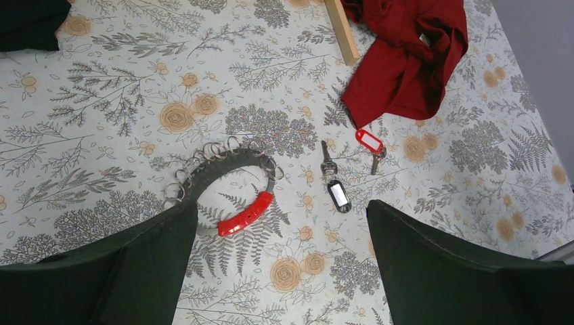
Is the red cloth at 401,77 still farther away than 50 cm along the line the tool tip is pointing? (Y/N) N
Is the red-tagged key at 367,139 still farther away than 54 cm along the line the tool tip is pointing? (Y/N) N
left shift needed to align gripper with the red-tagged key at 367,139? (Y/N) N
Give the lateral move that would center the gripper on the red cloth. Tell me briefly. Looks like 19.4 cm right.
